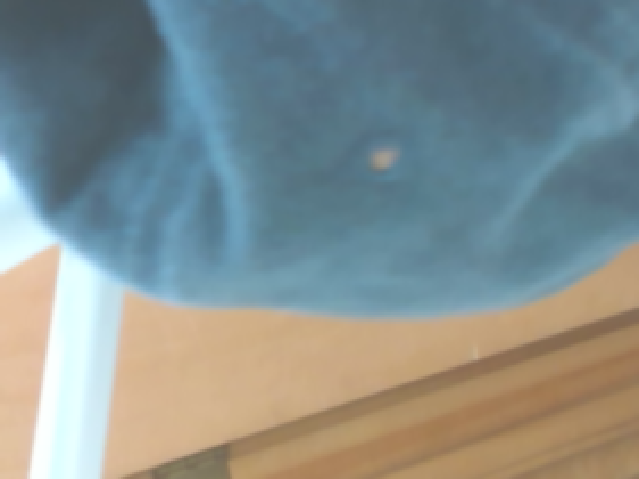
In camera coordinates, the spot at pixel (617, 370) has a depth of 6 ft.
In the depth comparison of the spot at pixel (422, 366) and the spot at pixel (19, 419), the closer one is the spot at pixel (19, 419).
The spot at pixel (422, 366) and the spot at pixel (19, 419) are 2 ft apart.
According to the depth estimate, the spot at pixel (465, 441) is 6 ft from the camera.
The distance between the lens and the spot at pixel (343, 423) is 5 ft.
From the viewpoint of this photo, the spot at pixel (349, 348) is 5 ft away.
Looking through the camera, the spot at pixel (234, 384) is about 5 ft away.
